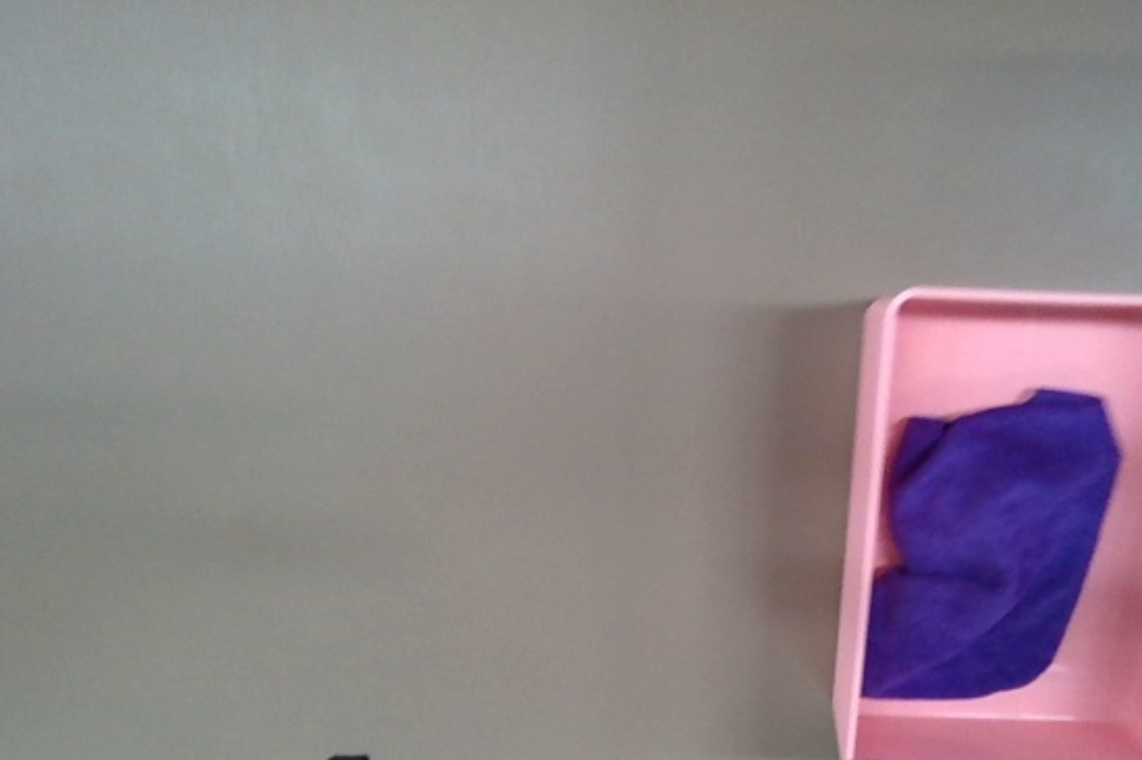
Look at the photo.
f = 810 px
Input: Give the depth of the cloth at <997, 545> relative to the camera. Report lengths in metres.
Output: Close to 0.526 metres.
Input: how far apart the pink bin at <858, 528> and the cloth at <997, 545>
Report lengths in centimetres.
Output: About 10.1 centimetres.
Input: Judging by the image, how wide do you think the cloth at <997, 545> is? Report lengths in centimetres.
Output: Best guess: 13.5 centimetres.
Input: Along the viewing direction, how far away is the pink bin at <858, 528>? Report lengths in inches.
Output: Looks like 19.8 inches.
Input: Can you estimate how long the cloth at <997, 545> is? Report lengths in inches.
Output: close to 8.3 inches
